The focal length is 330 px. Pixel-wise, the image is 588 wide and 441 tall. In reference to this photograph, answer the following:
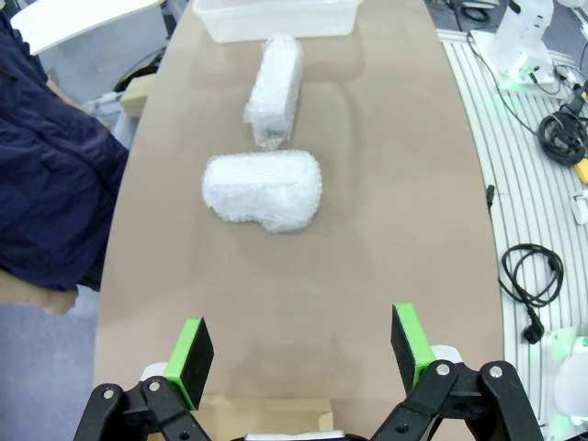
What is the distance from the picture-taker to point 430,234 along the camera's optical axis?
450 millimetres

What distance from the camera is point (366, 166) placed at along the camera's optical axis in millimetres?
494

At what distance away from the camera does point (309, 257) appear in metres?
0.452

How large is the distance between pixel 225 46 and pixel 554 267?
0.814 m

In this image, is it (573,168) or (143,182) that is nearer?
(143,182)

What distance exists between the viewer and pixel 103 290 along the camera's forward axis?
1.494 feet

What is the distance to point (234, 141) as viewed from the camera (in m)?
0.528

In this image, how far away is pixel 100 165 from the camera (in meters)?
0.591

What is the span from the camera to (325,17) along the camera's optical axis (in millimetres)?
545

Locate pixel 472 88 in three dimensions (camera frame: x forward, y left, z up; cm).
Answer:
(70.6, -43.6, 34.1)

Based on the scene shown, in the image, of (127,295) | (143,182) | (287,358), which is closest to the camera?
(287,358)

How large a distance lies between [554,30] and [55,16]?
3316 mm

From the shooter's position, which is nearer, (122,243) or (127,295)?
(127,295)

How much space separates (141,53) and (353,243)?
225.5 centimetres

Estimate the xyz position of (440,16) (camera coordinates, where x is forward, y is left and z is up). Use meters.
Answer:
(1.883, -1.009, 1.478)

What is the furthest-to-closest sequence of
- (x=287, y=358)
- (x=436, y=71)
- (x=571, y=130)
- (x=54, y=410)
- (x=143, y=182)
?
1. (x=54, y=410)
2. (x=571, y=130)
3. (x=436, y=71)
4. (x=143, y=182)
5. (x=287, y=358)

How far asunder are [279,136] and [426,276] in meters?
0.299

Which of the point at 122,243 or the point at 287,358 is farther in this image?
the point at 122,243

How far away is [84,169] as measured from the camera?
1.780ft

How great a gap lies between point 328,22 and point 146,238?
50.9cm

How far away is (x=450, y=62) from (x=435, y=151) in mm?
435

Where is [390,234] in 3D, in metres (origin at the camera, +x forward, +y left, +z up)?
(0.454, -0.130, -0.013)

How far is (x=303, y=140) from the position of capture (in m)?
0.518
